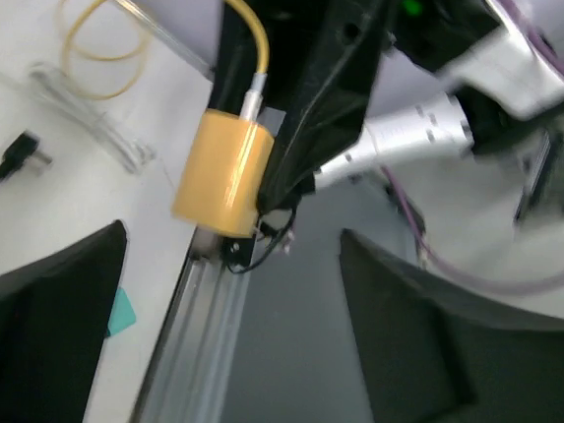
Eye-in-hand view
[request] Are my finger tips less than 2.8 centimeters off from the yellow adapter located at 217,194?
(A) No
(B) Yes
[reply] B
